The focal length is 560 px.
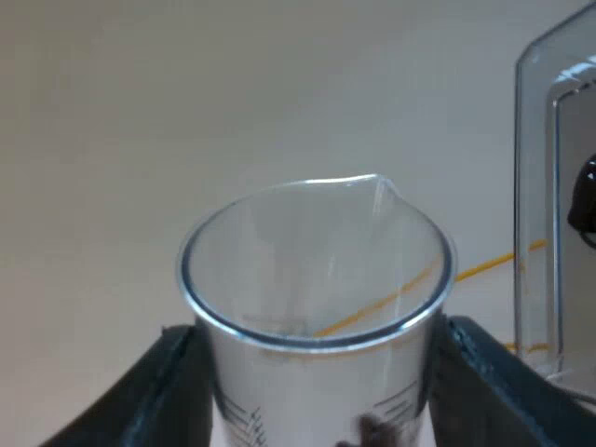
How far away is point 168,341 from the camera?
10.6cm

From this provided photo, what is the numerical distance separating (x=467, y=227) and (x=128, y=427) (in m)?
0.774

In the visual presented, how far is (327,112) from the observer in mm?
763

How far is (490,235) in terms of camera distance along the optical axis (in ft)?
2.656

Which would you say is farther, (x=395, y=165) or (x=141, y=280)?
(x=395, y=165)

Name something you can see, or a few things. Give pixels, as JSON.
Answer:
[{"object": "glass", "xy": [317, 298]}]

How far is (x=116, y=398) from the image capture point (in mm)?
86

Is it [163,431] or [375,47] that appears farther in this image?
[375,47]

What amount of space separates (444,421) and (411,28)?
2.563ft

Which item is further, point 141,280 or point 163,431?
point 141,280

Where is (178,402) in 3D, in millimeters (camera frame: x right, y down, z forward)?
(-21, 27, 92)

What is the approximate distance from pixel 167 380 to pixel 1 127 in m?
0.651

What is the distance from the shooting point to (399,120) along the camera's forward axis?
798 mm

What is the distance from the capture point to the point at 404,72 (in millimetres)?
802

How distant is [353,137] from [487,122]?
0.682ft

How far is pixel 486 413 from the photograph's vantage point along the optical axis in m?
0.089

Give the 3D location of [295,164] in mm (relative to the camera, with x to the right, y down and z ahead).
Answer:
(-13, -97, 746)

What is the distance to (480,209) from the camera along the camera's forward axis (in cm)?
81.2
